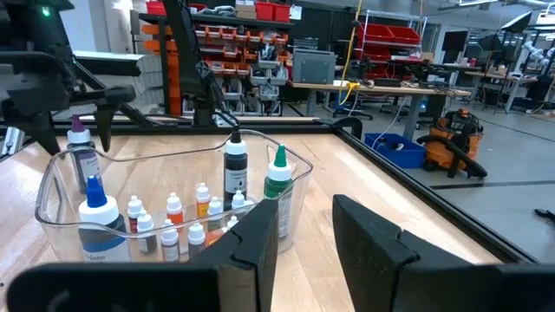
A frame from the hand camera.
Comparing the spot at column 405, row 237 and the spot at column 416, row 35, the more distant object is the spot at column 416, row 35.
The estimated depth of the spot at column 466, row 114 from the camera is 2.37 m.
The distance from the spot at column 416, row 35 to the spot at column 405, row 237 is 4.32 m.
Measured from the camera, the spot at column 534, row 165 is 2.87 m away.
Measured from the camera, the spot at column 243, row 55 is 2.21 m away.
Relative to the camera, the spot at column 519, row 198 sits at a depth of 2.18 m.
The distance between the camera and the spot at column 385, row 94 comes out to 2.36 m.
